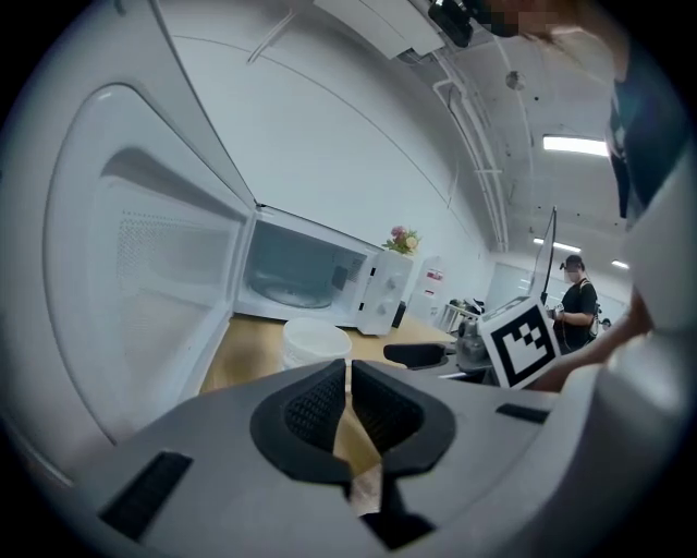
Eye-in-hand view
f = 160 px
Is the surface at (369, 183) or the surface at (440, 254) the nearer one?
surface at (369, 183)
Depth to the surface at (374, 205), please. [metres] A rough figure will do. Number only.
1.3
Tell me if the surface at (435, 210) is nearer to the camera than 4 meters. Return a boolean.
true
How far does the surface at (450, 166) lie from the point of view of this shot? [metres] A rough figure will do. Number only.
1.9
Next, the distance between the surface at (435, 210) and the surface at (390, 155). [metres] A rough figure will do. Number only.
1.0
